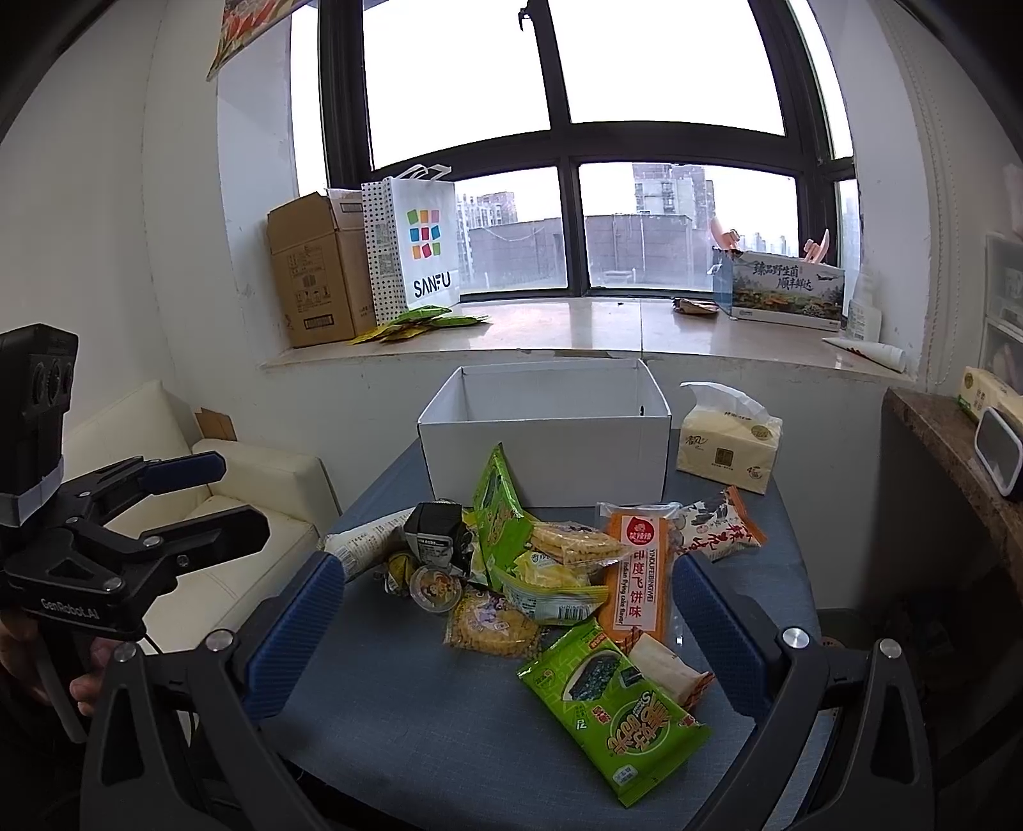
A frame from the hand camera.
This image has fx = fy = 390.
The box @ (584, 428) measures 11 inches across.
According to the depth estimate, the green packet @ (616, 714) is 9 inches from the camera.
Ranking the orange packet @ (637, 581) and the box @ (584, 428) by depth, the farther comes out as the box.
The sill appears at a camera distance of 29 inches.
